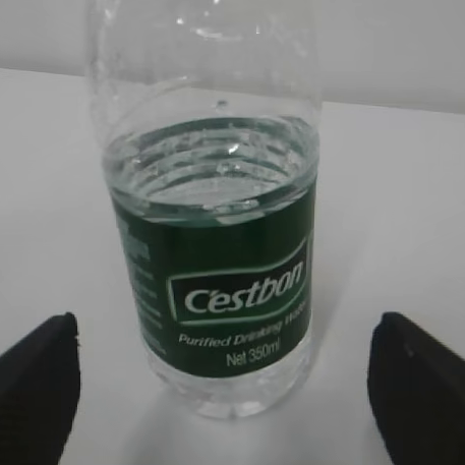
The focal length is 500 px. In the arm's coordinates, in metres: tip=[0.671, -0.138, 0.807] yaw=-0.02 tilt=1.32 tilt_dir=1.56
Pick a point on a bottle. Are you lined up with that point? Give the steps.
Bottle: at (213, 255)
Where the gripper would land if it went straight down: (228, 442)
Error right in the picture ≈ -0.001 m
Error up in the picture ≈ 0.012 m
Picture right, in the arm's axes = (cos(yaw), sin(yaw)) = (cos(-0.02), sin(-0.02)) = (1.000, -0.020)
Picture up, in the arm's axes = (-sin(yaw), cos(yaw)) = (0.020, 1.000)
Move = error right · picture right + error up · picture up = -0.001 · (1.000, -0.020) + 0.012 · (0.020, 1.000) = (-0.001, 0.012) m
New position = tip + move = (0.671, -0.138) + (-0.001, 0.012) = (0.670, -0.126) m
Distance to move = √((-0.001)² + 0.012²) = 0.012 m
Lined up (within 0.02 m)? 0.012 < 0.02, so yes
